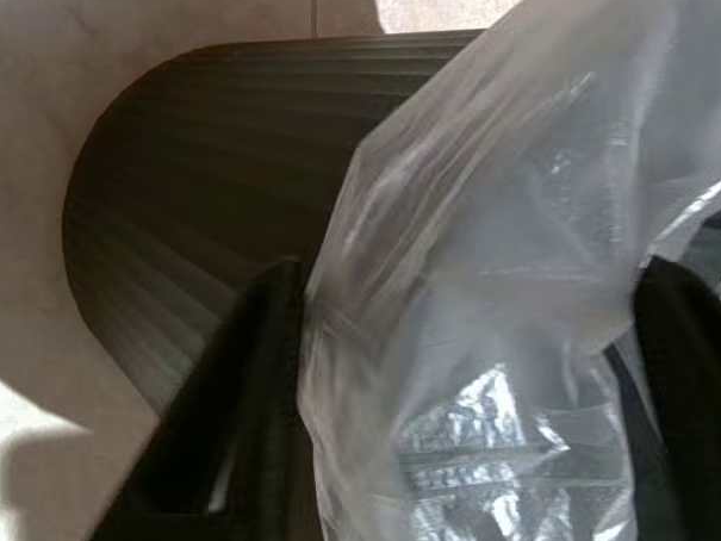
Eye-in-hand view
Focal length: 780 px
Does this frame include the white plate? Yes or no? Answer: no
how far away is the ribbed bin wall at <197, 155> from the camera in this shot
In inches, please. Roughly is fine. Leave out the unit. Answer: 11
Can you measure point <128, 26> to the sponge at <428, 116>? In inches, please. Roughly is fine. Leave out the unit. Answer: not found
